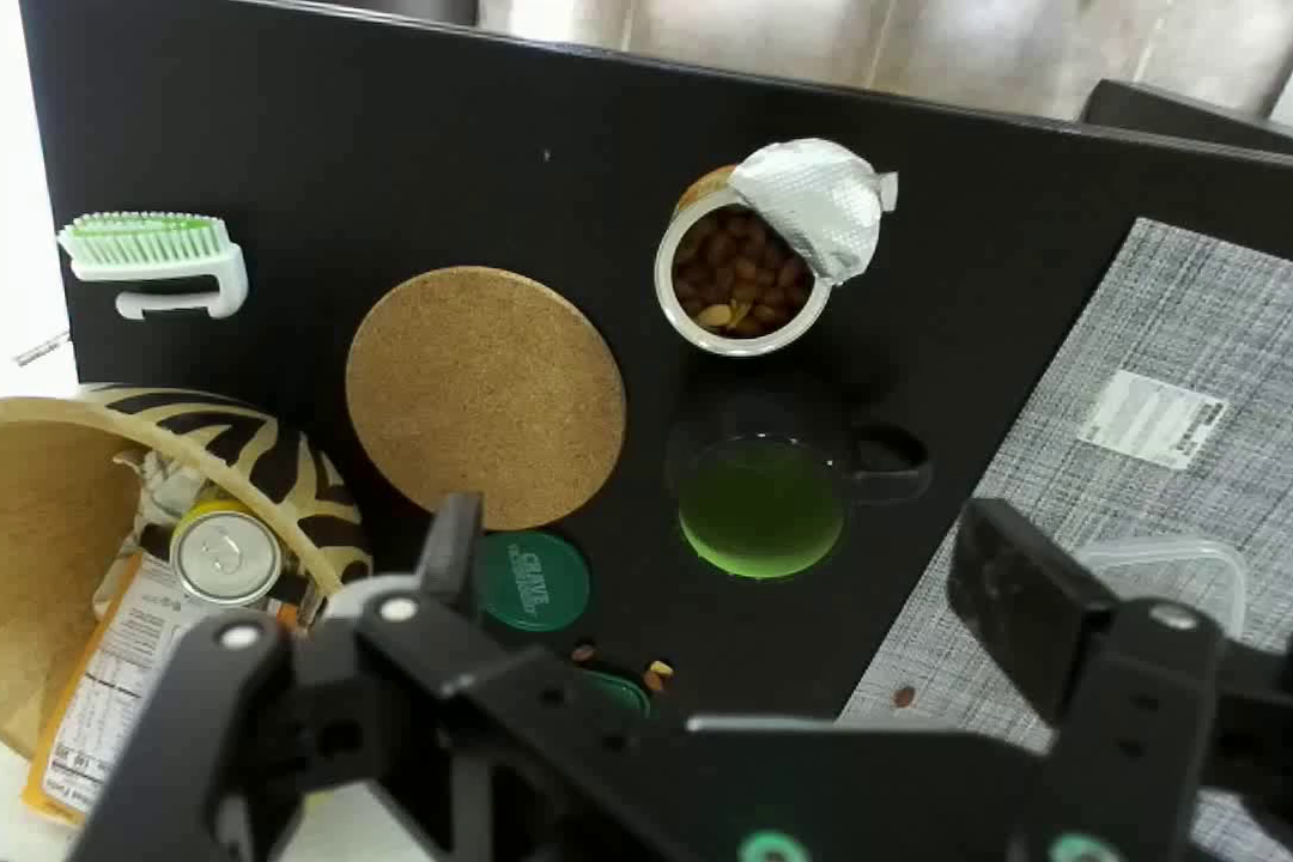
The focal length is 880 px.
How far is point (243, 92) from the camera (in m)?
0.494
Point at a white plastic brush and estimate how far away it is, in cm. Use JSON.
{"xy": [127, 247], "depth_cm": 51.8}
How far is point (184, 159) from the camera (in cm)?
51.9
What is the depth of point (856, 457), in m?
0.453
